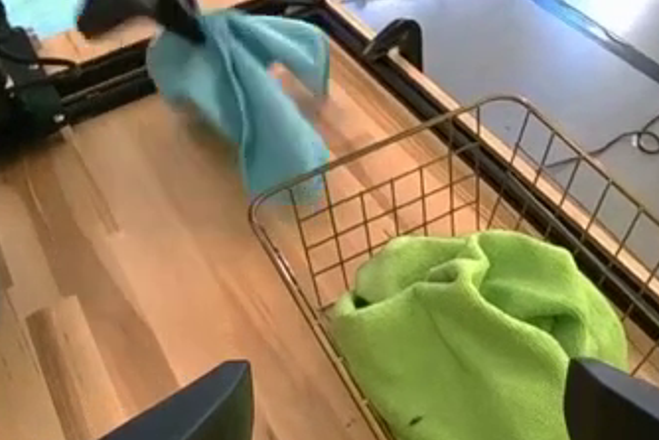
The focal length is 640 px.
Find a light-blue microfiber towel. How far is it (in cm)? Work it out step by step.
Position in the image: (212, 75)
Opposite edges: (219, 12), (291, 177)
Apparent size = sqrt((291 - 219)^2 + (177 - 12)^2) = 180 px
Physical size: about 15.6 cm
Distance = focal length * physical size / apparent size = 640 * 15.6 / 180 = 55.5 cm
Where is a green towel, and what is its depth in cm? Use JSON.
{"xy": [470, 314], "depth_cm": 35.9}
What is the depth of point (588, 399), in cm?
9.7
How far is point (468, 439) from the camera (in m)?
0.359
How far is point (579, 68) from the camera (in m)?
2.085
